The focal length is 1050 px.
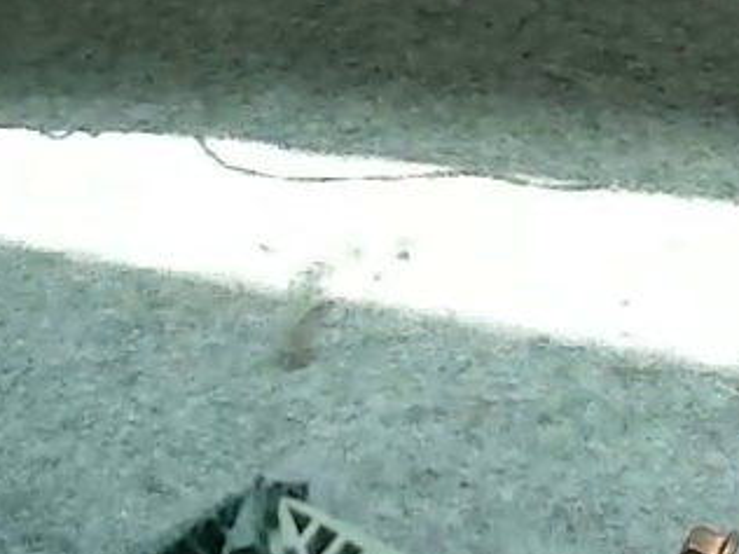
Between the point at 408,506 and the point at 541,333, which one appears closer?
the point at 408,506

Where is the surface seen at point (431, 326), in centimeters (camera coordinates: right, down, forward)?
(1.7, 1.4, 29.2)

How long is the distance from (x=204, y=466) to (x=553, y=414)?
0.09 m

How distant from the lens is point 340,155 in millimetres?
348

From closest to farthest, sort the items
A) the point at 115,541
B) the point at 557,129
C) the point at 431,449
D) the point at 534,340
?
the point at 115,541
the point at 431,449
the point at 534,340
the point at 557,129

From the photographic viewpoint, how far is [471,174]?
342 mm

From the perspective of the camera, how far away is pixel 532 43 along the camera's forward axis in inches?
15.75

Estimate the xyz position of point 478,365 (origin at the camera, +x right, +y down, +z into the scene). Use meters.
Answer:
(0.029, 0.024, 0.281)

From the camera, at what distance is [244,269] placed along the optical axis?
1.006 ft

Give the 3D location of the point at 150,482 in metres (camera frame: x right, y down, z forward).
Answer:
(-0.053, 0.050, 0.251)

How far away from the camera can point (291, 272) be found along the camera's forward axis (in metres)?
0.31

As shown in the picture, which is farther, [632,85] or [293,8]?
[293,8]

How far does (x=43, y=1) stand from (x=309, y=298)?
7.75 inches

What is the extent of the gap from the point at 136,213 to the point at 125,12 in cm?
12.1

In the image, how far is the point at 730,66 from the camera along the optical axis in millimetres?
391

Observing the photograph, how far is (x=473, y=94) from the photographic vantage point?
37.5 cm

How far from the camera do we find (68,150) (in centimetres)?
34.6

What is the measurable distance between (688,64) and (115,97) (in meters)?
0.20

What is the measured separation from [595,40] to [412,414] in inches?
7.70

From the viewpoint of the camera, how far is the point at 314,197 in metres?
0.33

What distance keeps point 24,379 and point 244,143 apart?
0.12 metres

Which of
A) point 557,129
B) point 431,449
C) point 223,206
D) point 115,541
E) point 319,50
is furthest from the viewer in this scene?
point 319,50

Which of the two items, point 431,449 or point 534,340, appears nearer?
point 431,449
